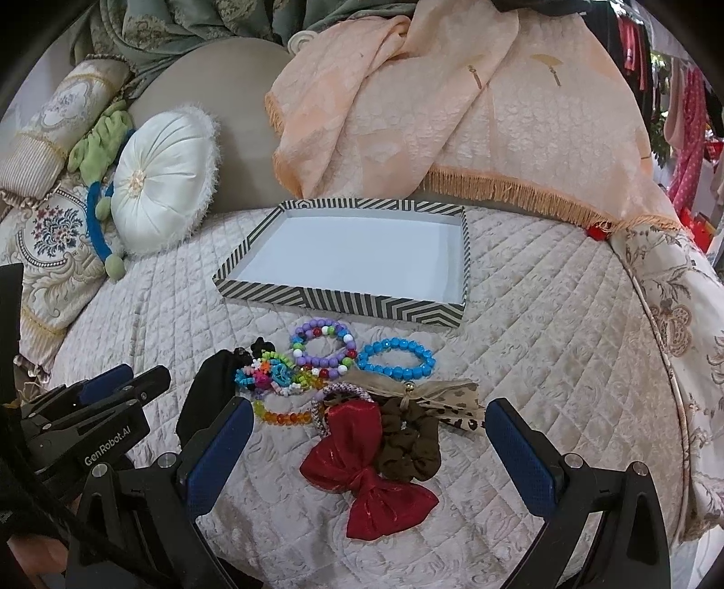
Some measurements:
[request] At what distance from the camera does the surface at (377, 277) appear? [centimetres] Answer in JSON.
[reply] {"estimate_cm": 36}
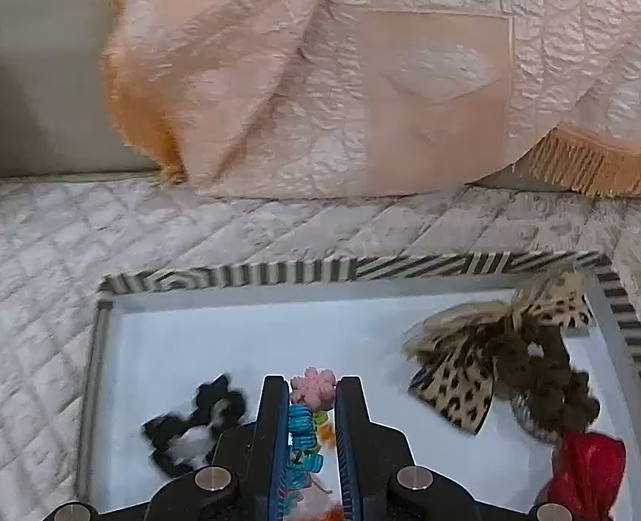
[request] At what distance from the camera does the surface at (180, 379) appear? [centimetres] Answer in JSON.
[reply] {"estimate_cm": 26}
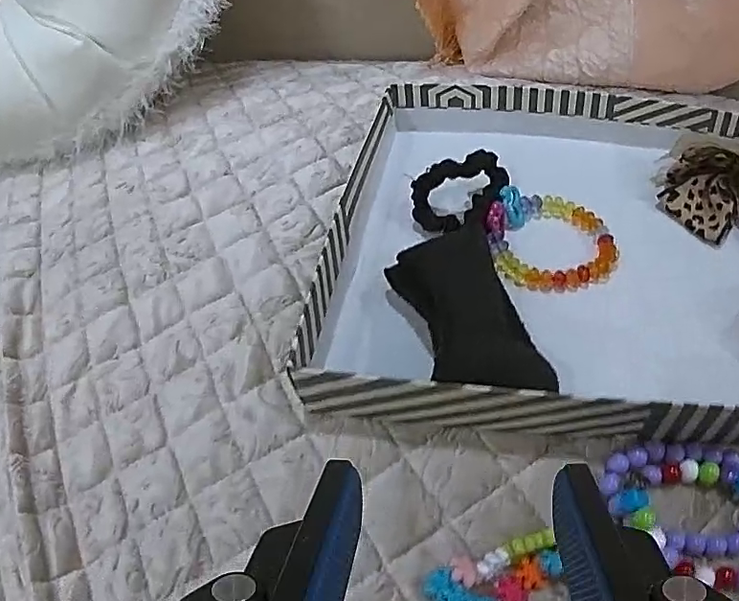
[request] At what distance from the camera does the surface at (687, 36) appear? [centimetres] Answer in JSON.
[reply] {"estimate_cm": 40}
